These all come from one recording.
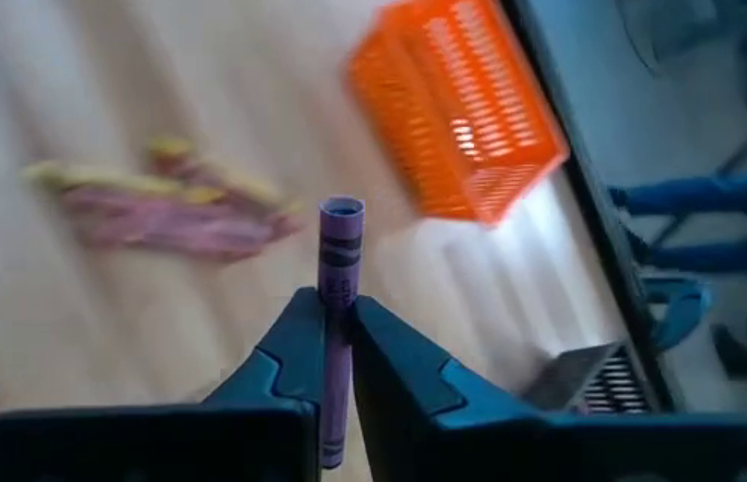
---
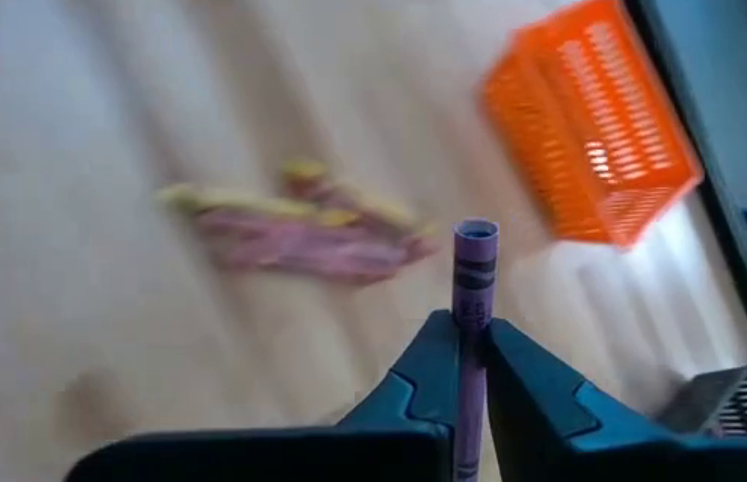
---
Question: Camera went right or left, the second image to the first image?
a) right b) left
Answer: a

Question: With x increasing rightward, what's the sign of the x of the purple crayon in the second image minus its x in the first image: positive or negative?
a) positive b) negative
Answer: a

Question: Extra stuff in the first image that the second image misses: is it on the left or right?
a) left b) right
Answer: b

